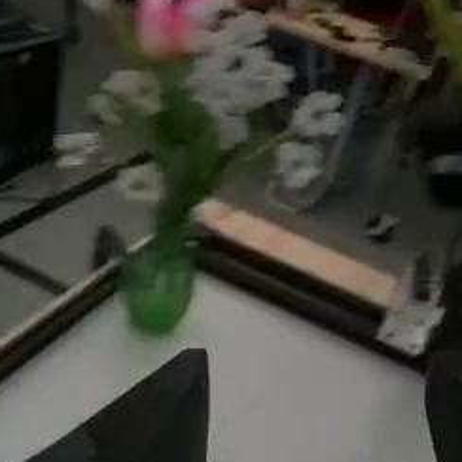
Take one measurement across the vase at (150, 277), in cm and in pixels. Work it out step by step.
Actual size ≈ 7.5 cm
Edge pixels: (121, 281), (194, 273)
Size in pixels = √((194 - 121)² + (281 - 273)²) = 73 px
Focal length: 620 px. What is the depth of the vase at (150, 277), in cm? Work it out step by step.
Distance = focal length · actual size / size in pixels = 620 · 7.5 / 73 = 63.7 cm
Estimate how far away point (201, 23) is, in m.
0.453
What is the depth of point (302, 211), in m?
2.929
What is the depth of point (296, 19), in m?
2.723
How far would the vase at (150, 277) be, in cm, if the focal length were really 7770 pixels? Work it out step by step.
Distance = focal length · actual size / size in pixels = 7770 · 7.5 / 73 = 798.3 cm
